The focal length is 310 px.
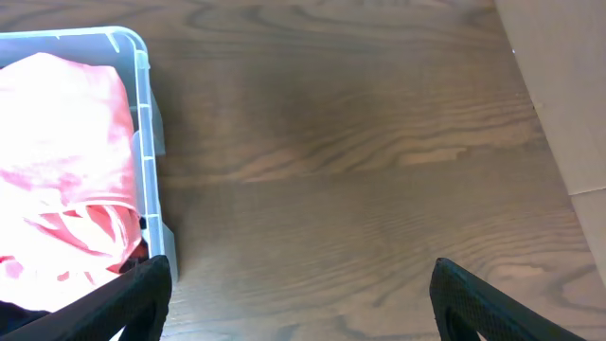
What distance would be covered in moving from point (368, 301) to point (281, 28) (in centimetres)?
42.0

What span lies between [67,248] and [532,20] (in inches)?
27.92

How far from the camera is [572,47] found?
1.519ft

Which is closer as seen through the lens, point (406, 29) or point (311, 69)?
point (311, 69)

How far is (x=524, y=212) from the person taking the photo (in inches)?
18.13

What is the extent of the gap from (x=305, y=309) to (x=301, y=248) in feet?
0.237

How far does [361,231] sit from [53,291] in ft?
1.066

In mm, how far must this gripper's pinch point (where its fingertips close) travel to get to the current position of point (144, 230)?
230

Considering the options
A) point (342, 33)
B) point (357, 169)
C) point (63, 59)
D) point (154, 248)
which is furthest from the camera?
point (342, 33)

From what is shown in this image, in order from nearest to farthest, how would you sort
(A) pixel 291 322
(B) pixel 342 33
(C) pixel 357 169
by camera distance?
1. (A) pixel 291 322
2. (C) pixel 357 169
3. (B) pixel 342 33

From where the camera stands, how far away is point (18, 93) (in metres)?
0.261

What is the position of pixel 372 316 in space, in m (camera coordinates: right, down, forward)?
(0.091, 0.185, 0.384)

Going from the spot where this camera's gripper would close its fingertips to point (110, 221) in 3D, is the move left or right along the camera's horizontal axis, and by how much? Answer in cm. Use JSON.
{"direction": "left", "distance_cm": 15.2}

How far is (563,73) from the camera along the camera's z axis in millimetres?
476

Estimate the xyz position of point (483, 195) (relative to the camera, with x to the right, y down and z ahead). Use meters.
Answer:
(0.274, 0.039, 0.457)

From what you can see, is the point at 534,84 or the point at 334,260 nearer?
the point at 334,260

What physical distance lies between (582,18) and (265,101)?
0.481 m

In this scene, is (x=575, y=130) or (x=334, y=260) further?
(x=575, y=130)

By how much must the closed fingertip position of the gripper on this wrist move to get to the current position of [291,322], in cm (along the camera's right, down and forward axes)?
(-1.1, 14.9, 27.2)

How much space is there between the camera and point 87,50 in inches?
12.08

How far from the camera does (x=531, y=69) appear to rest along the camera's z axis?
1.719 ft

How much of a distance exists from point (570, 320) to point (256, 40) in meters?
0.605

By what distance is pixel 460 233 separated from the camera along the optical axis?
1.425ft

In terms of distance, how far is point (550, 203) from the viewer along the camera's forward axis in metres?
0.472

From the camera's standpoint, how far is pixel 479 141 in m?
0.484

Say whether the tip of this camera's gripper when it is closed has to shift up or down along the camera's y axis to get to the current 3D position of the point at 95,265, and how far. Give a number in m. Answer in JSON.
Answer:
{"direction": "down", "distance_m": 0.040}

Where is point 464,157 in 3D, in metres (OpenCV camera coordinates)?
(0.253, -0.018, 0.471)
